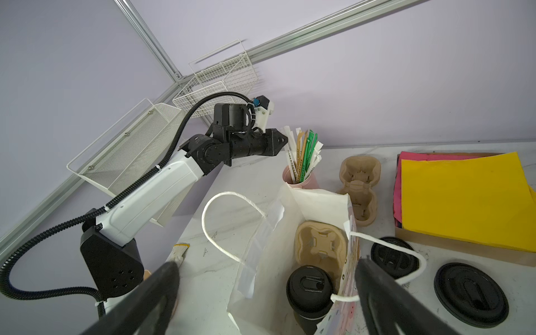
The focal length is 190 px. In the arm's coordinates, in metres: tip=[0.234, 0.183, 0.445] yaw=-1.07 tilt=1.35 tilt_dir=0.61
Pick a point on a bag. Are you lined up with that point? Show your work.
Bag: at (259, 310)
Spot straight below the gripper: below the picture
Offset right in the picture ≈ -0.132 m
Offset up in the picture ≈ 0.050 m
Picture right, in the arm's axes = (cos(yaw), sin(yaw)) = (cos(-1.07), sin(-1.07)) = (0.480, -0.877)
Picture up, in the arm's axes = (-sin(yaw), cos(yaw)) = (0.877, 0.480)
Move = offset right × picture right + offset up × picture up = -0.132 × (0.480, -0.877) + 0.050 × (0.877, 0.480) = (-0.020, 0.140) m
New position = tip + move = (0.234, 0.183) + (-0.020, 0.140) = (0.214, 0.323) m
Distance to move = √((-0.020)² + 0.140²) = 0.141 m
Lined up (within 0.02 m)? 0.141 ≥ 0.02, so no
